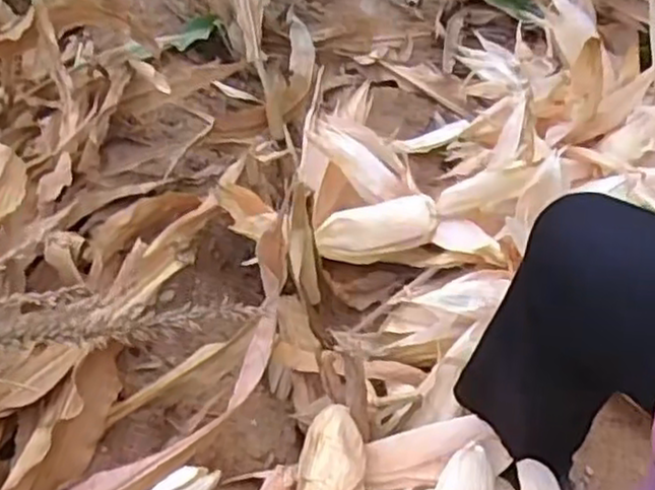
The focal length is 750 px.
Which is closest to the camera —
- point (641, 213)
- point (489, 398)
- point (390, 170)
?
point (641, 213)

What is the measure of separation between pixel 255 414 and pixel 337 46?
40.01 inches

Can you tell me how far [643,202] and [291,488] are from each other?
0.638 meters

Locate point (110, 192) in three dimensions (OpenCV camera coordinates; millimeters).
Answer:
(-350, -86, 1235)

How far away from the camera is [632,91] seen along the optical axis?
3.820 feet

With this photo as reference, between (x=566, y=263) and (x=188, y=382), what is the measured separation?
471 mm

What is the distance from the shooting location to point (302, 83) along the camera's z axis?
145.3 centimetres

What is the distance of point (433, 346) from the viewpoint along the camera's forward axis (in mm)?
1006

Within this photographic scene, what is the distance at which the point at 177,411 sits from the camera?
3.148 feet

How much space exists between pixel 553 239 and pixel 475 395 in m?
0.309

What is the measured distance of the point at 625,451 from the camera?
90.2 cm

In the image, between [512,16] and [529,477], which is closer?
[529,477]

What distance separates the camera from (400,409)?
0.913m

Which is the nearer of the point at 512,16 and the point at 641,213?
the point at 641,213

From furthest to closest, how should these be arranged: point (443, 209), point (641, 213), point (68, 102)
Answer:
point (68, 102) > point (443, 209) > point (641, 213)

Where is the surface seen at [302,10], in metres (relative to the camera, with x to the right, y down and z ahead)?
(-0.064, -0.604, 1.920)

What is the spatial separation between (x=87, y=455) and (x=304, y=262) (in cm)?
34.9

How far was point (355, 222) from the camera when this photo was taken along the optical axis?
108.4 centimetres

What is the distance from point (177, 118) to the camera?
1.531 m

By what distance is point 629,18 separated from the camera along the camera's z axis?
1.385 meters

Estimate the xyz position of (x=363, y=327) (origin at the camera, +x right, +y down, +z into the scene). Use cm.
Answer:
(5.2, 11.9, 109.1)

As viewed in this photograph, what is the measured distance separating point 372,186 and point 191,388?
1.394 ft

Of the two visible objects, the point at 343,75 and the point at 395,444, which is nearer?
the point at 395,444
